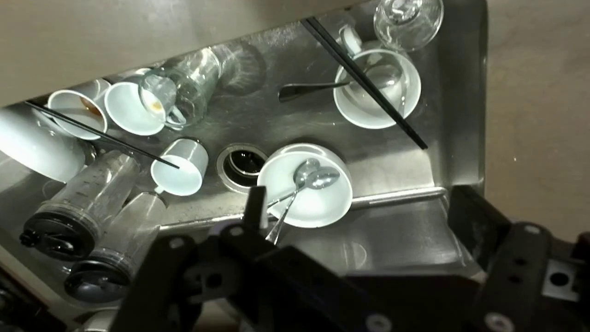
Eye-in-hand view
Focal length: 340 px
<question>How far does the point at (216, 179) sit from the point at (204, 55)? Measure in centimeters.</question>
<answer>24.0 cm</answer>
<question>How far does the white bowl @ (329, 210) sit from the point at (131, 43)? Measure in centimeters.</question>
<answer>39.6 cm</answer>
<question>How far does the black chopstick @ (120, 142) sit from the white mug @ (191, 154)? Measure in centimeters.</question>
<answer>10.9 cm</answer>
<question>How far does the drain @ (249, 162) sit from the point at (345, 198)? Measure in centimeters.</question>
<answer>19.7 cm</answer>
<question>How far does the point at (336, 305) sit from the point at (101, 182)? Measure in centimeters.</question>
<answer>57.6 cm</answer>
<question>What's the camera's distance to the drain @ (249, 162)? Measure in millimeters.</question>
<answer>642 mm</answer>
